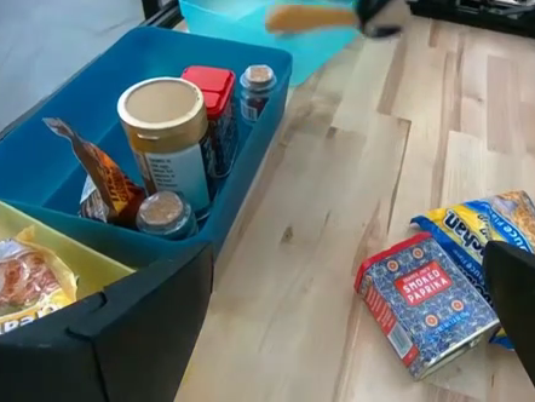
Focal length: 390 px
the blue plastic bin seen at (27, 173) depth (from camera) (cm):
32.6
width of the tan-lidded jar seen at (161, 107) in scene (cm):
5.2
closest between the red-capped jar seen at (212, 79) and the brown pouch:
brown pouch
